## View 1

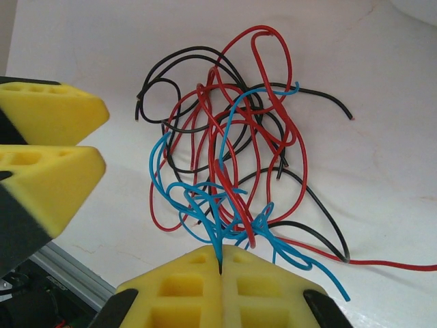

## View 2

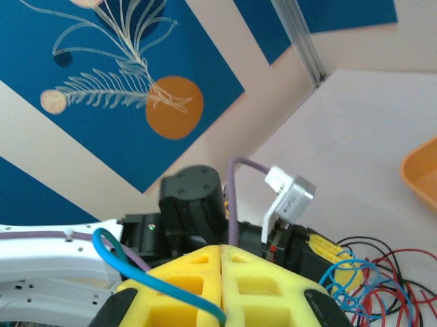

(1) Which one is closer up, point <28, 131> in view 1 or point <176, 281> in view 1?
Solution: Point <176, 281> in view 1.
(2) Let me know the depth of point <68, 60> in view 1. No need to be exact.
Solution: 15 in.
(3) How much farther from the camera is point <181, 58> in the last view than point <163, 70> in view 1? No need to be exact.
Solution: 15 in.
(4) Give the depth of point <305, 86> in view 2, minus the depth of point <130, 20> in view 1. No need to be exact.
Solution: 21 in.
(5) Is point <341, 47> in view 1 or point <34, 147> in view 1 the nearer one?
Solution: Point <34, 147> in view 1.
